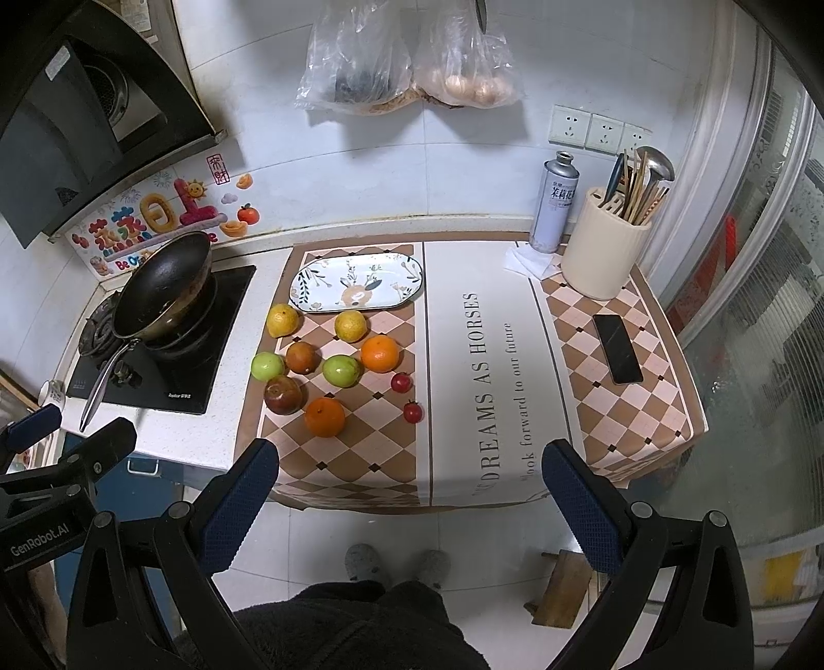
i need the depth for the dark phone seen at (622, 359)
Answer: Roughly 508 mm.
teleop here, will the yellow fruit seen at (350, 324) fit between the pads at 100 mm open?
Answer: Yes.
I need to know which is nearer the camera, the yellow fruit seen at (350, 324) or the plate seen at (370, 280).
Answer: Looks like the yellow fruit.
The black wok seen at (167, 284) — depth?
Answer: The camera is 623 mm from the black wok seen at (167, 284).
